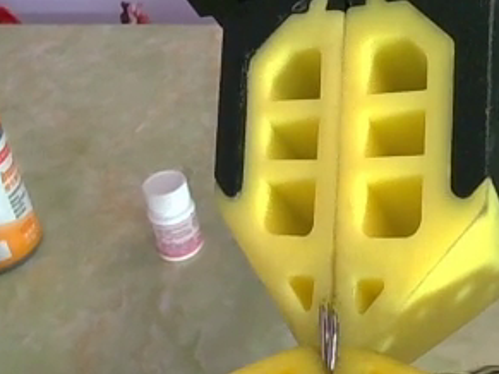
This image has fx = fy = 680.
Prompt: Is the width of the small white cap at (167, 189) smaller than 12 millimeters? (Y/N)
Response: N.

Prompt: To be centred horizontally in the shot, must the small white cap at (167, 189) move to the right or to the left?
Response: Right.

